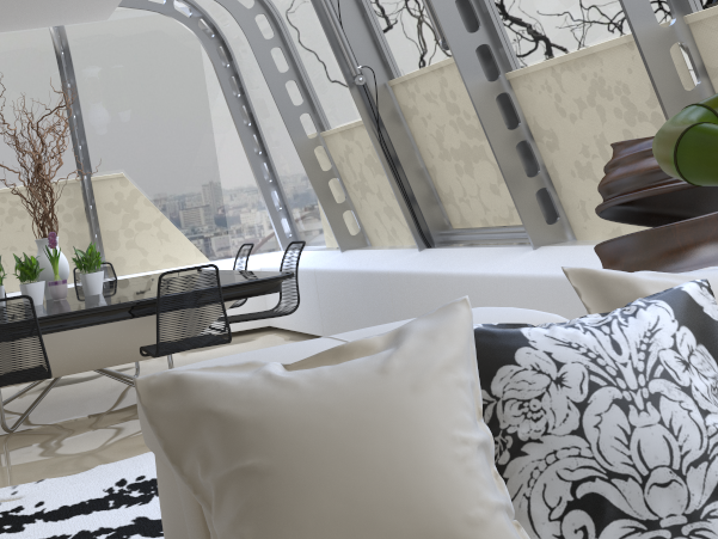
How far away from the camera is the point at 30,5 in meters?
7.72

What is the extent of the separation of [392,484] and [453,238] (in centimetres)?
570

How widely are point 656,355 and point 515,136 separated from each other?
4222mm

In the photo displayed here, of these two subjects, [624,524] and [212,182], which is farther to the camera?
[212,182]

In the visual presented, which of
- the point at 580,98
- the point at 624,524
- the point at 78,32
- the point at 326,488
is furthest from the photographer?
the point at 78,32

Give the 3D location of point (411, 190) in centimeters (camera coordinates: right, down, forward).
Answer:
(37, -55, 735)

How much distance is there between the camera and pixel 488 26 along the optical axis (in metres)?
5.90

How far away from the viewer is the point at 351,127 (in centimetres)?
811

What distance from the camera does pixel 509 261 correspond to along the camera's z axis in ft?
19.9

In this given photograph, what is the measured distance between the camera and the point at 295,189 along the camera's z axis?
33.4ft

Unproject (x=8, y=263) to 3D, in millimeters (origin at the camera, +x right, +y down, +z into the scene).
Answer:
(-3374, -64, 10321)

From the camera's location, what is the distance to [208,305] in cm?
667

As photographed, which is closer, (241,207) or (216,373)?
(216,373)

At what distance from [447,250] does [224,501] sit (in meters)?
5.47

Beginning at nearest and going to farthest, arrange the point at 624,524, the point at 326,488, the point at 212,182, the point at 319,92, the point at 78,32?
1. the point at 326,488
2. the point at 624,524
3. the point at 319,92
4. the point at 78,32
5. the point at 212,182

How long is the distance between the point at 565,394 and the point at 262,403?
515 mm

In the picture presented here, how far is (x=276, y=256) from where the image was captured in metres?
10.4

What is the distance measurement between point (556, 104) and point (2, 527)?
11.1 feet

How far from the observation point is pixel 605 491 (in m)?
1.74

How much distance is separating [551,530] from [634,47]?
356 cm

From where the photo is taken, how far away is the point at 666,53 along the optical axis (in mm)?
4487

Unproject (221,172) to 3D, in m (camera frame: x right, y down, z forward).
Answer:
(-1.36, -0.96, 10.46)

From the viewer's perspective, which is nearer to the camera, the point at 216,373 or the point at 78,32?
the point at 216,373
